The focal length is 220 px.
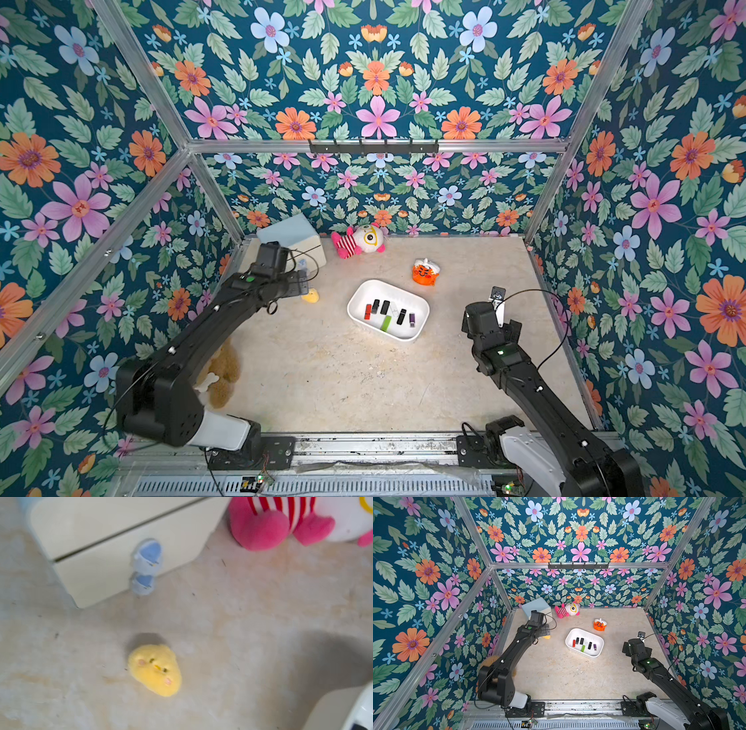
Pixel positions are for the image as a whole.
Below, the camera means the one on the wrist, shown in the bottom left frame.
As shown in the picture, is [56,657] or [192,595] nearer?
[56,657]

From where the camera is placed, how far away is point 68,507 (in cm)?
14.3

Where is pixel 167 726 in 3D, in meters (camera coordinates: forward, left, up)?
(0.249, 0.023, -0.123)

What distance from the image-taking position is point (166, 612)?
296 mm

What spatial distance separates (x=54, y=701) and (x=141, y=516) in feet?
0.682

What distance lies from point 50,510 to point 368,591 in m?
0.403

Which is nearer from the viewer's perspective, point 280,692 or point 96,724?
point 96,724

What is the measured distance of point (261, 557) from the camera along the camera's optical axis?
35.7 cm

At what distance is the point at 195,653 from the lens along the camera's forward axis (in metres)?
0.287

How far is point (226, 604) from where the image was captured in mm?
319

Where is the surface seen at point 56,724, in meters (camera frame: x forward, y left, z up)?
(0.219, 0.147, -0.119)

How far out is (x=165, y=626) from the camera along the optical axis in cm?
28.9

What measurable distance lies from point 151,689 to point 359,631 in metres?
0.279

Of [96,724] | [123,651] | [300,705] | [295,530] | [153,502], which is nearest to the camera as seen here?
[153,502]

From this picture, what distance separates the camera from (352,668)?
327 mm

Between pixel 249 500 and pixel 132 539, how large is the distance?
0.175 metres

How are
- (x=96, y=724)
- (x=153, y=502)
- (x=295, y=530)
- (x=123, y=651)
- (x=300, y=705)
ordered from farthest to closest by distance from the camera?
(x=295, y=530), (x=300, y=705), (x=123, y=651), (x=96, y=724), (x=153, y=502)

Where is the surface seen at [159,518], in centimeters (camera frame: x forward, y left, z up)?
(20.6, 2.6, 7.7)

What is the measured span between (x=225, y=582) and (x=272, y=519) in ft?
0.272

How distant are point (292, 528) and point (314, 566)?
0.066m

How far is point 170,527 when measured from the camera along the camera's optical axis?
227 mm

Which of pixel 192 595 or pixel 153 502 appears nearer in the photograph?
pixel 153 502

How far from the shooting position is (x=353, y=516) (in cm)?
34.5
